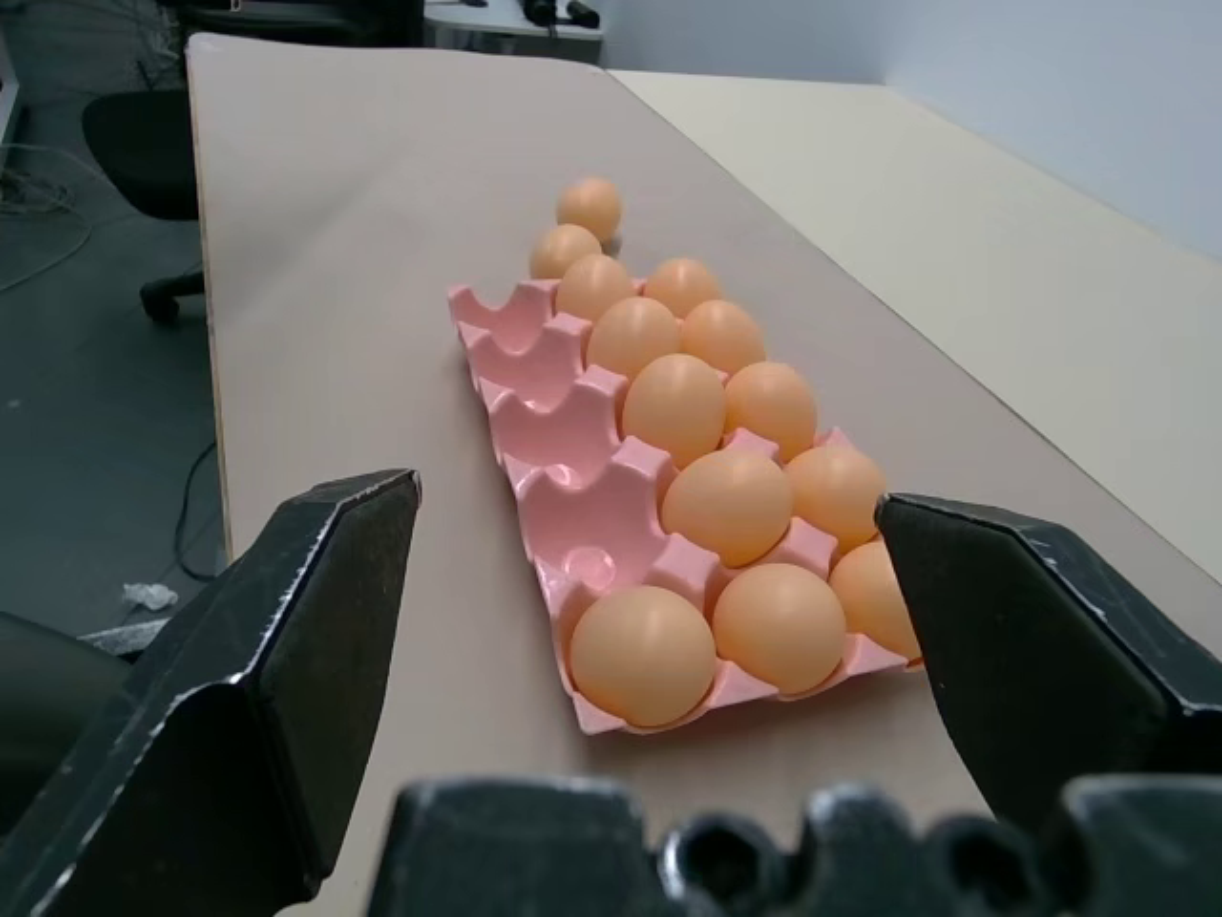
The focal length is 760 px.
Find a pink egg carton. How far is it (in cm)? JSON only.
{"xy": [587, 486], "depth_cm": 26.0}
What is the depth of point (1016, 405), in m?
0.394
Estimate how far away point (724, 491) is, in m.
0.242
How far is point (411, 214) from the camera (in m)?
0.460
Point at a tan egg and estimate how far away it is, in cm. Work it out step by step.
Position in the image: (642, 658)
Edge pixels: (580, 622), (710, 687)
Size in the image = sqrt((710 - 580)^2 + (687 - 622)^2) = 145 px
Actual size: about 3.9 cm
Depth = focal length * actual size / size in the image = 760 * 3.9 / 145 = 20.4 cm
